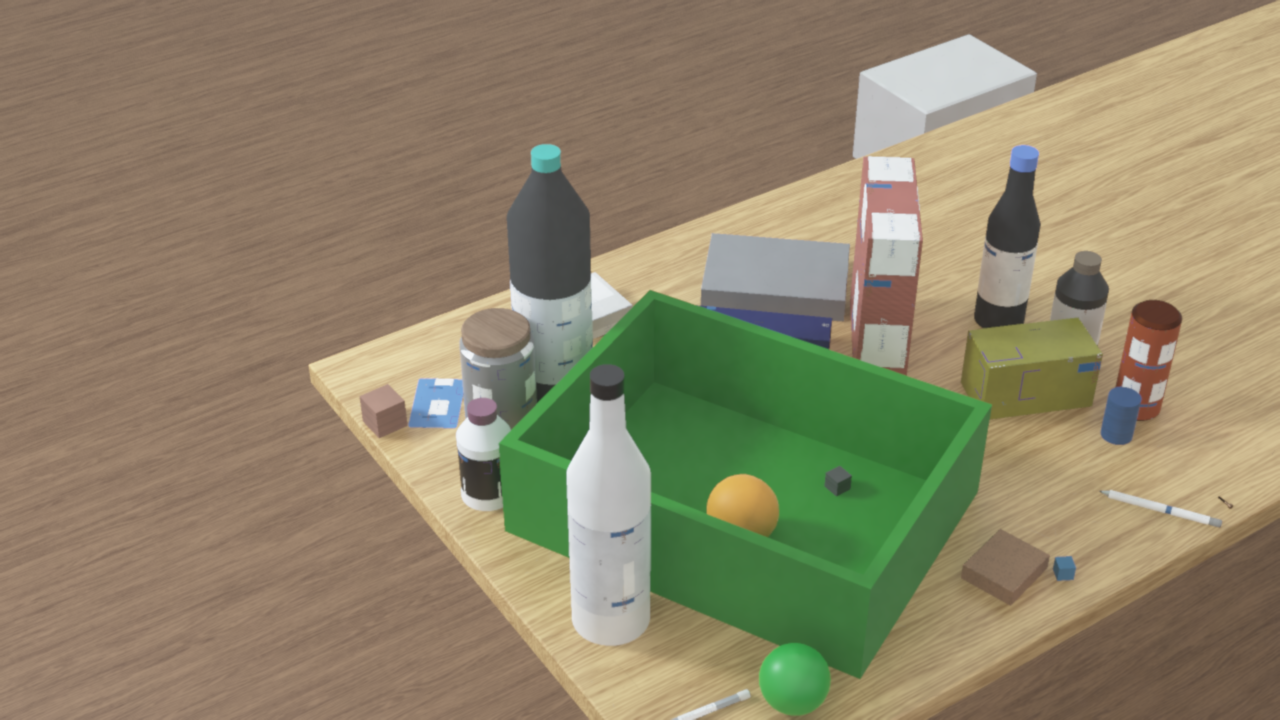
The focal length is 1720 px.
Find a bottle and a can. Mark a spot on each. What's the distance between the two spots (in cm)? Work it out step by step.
Bottle: pixel (1010, 246), depth: about 196.2 cm
Can: pixel (1149, 353), depth: about 184.9 cm
Gap in the image plane: about 17.5 cm
Depth gap = 196.2 - 184.9 = 11.3 cm
Straight-line distance = sqrt(gap in the image plane^2 + depth gap^2) = sqrt(17.5^2 + 11.3^2) = 20.8 cm
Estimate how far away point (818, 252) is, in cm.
211.5
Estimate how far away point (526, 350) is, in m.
1.820
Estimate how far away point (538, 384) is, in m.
1.903
